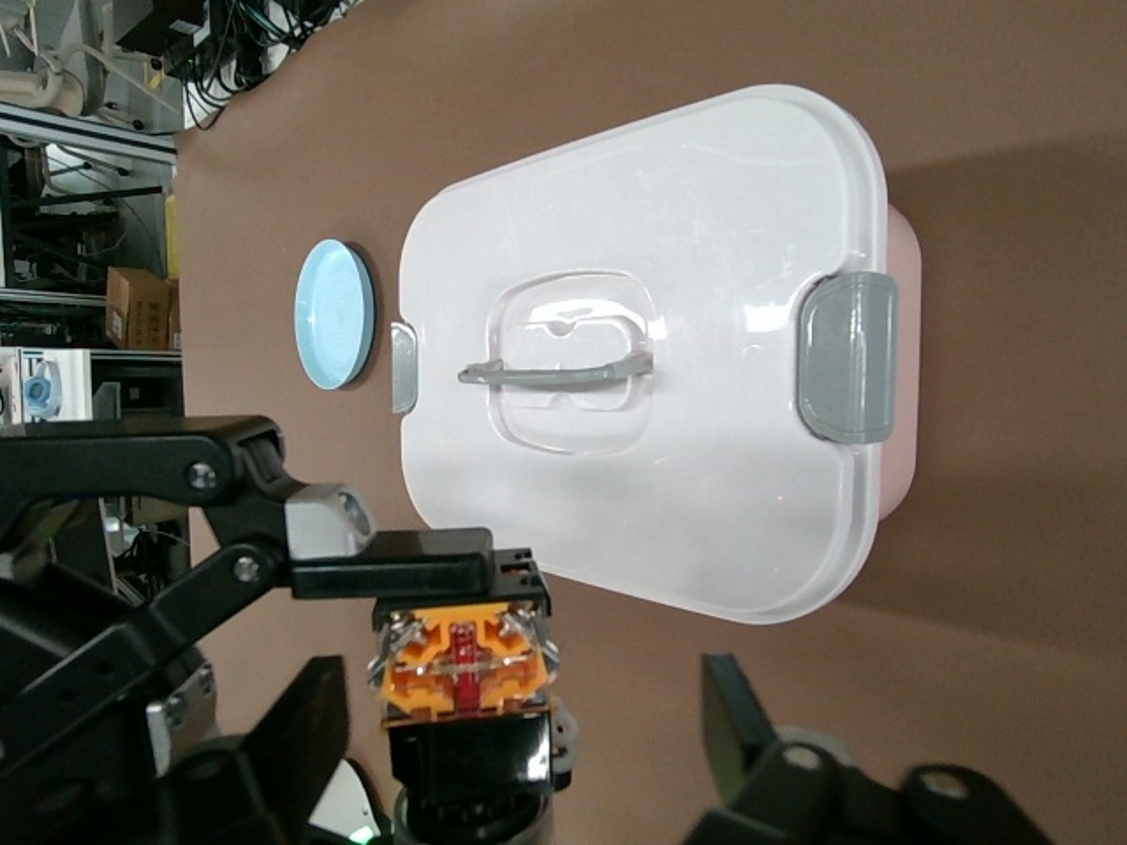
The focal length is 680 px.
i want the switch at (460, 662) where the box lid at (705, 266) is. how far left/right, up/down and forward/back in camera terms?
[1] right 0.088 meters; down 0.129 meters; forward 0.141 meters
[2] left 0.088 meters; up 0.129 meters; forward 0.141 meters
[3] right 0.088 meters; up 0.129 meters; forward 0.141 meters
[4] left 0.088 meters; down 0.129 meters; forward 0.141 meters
3
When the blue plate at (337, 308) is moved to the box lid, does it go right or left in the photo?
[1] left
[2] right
2
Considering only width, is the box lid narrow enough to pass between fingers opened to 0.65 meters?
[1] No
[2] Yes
2
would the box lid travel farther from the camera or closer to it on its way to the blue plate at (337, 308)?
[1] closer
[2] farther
2
